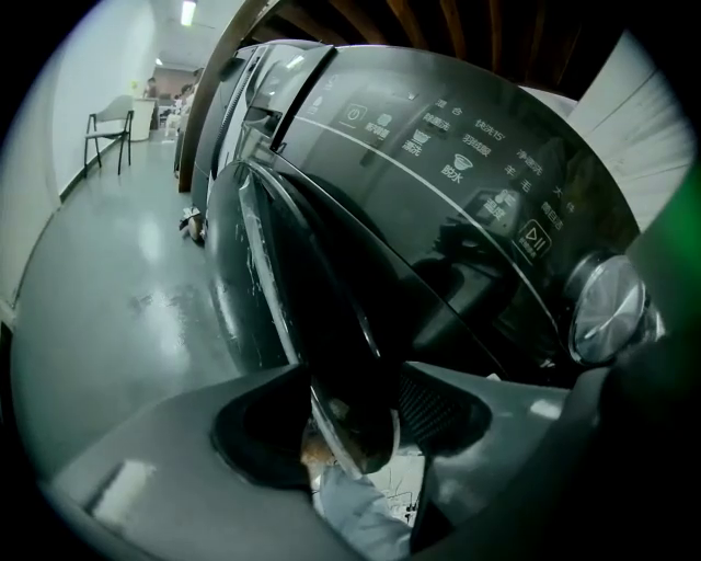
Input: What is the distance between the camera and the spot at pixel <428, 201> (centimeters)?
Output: Roughly 8.0 centimeters.
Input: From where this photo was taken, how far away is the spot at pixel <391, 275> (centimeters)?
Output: Roughly 10.4 centimeters.
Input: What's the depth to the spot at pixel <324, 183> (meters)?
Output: Roughly 0.114 meters.
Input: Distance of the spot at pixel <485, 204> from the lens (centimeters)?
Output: Roughly 6.5 centimeters.
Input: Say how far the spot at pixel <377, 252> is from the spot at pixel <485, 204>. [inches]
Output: Roughly 2.6 inches.
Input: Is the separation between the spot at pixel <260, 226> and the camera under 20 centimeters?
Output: Yes.
